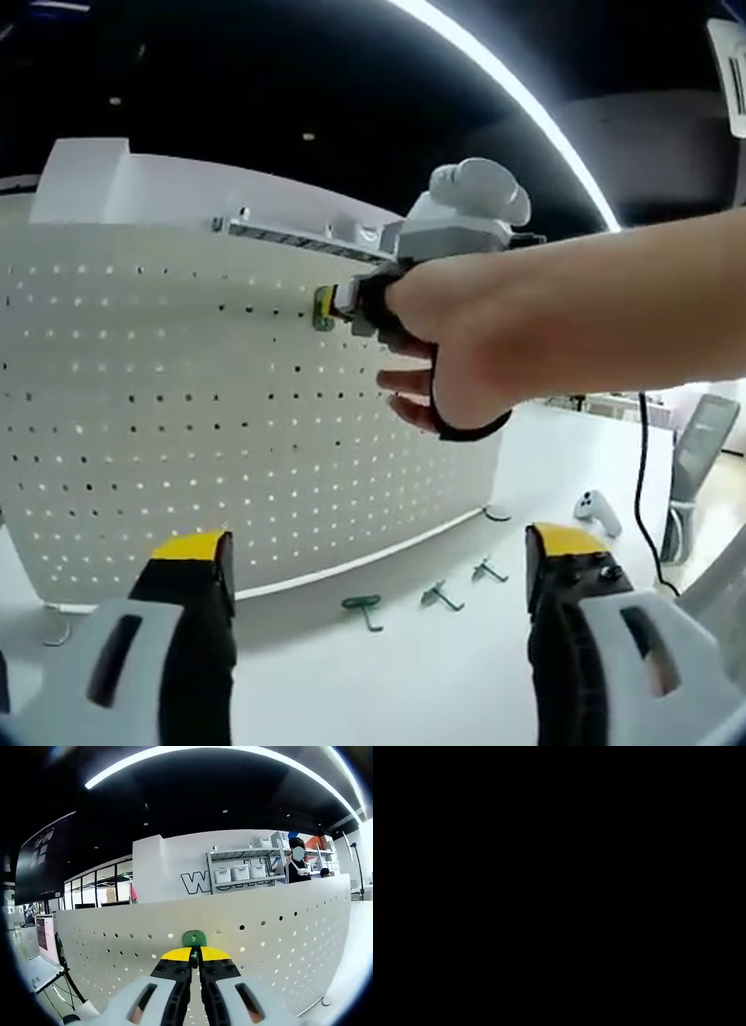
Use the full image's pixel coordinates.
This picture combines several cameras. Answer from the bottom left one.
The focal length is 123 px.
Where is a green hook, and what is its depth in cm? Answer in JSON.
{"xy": [194, 939], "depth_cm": 11.6}
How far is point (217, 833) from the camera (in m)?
2.607
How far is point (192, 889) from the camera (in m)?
2.626
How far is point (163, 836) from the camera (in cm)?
276.1
